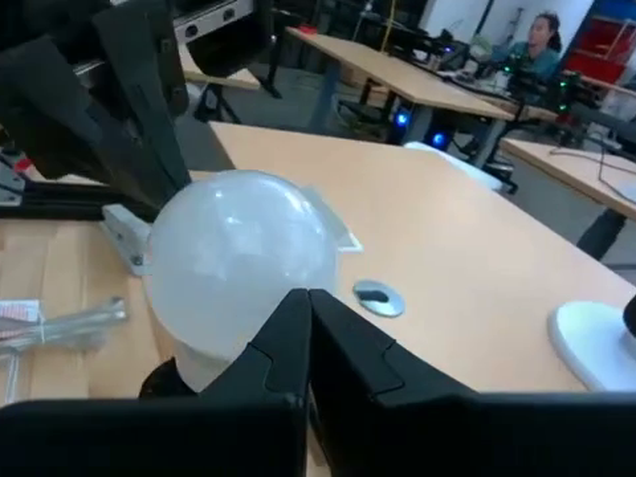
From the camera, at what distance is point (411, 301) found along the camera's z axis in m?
0.631

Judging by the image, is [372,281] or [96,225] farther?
[372,281]

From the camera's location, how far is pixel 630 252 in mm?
3248

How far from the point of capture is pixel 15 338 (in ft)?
1.247

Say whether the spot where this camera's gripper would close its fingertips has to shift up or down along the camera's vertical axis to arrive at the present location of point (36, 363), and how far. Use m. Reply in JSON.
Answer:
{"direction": "down", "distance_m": 0.096}

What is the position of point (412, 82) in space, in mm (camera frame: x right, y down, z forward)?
(565, -943, 2671)

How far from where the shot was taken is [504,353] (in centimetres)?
59.5

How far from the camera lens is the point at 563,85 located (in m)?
3.196

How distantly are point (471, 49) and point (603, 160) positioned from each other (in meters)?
1.958

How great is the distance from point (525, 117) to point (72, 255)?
2966 mm

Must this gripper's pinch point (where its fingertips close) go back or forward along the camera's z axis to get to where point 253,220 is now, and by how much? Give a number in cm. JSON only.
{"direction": "forward", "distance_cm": 2.1}

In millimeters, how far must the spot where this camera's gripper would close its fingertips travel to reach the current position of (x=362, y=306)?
480

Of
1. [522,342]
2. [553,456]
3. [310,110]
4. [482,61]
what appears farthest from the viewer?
[310,110]

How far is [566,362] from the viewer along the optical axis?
61.9 centimetres

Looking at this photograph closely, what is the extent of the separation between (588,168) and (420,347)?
4.230 feet

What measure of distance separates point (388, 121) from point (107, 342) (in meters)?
3.450

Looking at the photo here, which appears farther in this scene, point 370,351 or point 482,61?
point 482,61

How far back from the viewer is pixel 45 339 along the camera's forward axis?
0.389 m

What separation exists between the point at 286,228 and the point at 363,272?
533mm

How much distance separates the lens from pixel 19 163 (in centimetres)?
55.4

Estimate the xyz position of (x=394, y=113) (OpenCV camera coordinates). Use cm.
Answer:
(60.8, -101.8, 358.2)

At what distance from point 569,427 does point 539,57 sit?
3.516 metres

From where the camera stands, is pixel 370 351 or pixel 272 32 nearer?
pixel 370 351

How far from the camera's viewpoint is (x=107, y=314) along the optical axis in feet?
1.437

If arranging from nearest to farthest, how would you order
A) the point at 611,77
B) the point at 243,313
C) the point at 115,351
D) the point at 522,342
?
the point at 243,313
the point at 115,351
the point at 522,342
the point at 611,77

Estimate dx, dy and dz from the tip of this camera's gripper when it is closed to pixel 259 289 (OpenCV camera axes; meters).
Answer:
(-0.018, -0.003, 0.017)

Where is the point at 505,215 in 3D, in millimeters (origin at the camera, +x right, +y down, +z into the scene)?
(434, -54, 1052)
